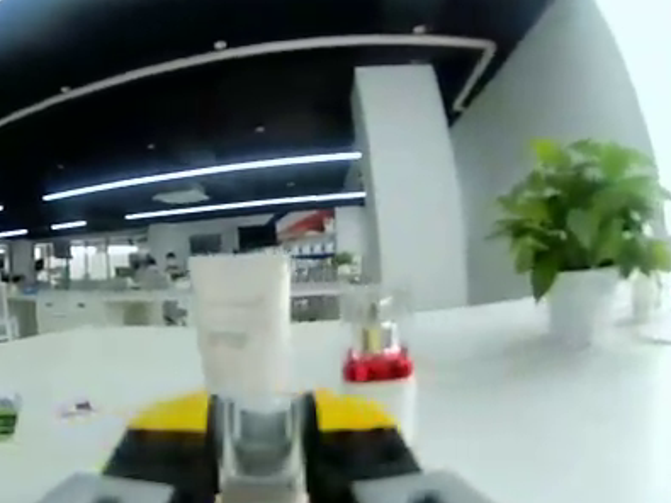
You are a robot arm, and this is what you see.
Distance, point x=423, y=67 to point x=257, y=177 (m)?
Just about 2.98 m.
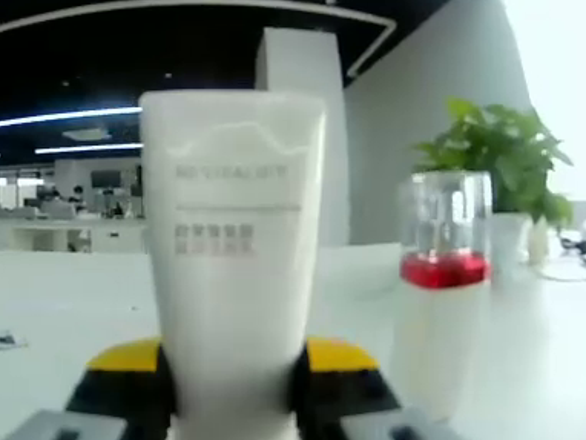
Distance, point x=163, y=308 to the white squeeze tube near x=233, y=298 (m)?
Just about 0.02 m.
